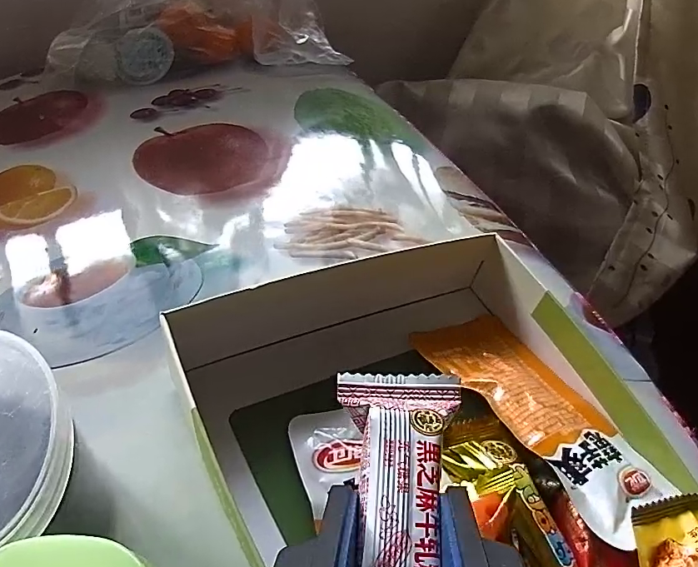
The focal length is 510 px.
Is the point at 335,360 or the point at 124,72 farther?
the point at 124,72

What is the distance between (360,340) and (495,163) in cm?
39.2

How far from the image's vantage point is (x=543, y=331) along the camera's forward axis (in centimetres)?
20.7

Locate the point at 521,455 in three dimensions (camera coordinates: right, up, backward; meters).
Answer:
(0.059, -0.058, -0.162)

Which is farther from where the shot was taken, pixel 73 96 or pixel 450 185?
pixel 73 96

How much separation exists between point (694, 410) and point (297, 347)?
2.823 feet

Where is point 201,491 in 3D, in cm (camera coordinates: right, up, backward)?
(-5.1, -6.8, -15.9)

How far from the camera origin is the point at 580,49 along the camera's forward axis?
549 millimetres

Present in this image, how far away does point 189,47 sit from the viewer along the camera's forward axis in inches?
14.38

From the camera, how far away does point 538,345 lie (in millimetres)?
210

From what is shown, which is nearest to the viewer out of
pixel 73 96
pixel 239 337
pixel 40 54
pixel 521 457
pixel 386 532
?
pixel 386 532

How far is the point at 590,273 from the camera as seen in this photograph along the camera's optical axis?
1.709 ft

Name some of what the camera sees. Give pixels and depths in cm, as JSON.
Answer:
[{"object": "gold wrapper", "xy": [485, 460], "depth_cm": 16.1}, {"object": "open cardboard box", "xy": [331, 305], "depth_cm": 20.0}, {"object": "fruit-print table", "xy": [6, 281], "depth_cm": 20.9}, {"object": "curtain", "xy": [647, 22], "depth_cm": 41.8}, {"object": "yellow packet", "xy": [680, 555], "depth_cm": 11.4}, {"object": "long orange packet", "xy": [501, 376], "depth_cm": 19.3}]

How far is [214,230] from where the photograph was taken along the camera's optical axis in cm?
25.1

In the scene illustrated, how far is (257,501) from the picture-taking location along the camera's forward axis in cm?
15.6

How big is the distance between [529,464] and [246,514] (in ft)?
0.318

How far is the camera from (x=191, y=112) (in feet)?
1.100

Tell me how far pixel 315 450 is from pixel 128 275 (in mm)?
122
